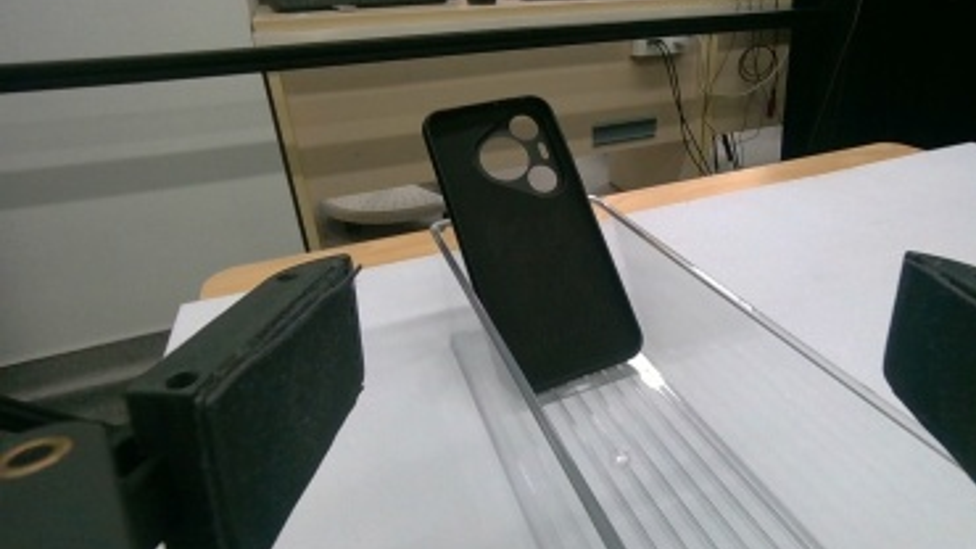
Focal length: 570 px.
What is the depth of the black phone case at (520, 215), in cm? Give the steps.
Actual size ≈ 16.3 cm
Endpoints: (478, 107), (582, 372)
Apparent size = √((582 − 478)² + (372 − 107)²) = 285 px
Distance = focal length × actual size / apparent size = 570 × 16.3 / 285 = 32.6 cm
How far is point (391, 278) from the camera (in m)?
0.413
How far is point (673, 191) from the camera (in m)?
0.616
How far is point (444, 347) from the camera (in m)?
0.337
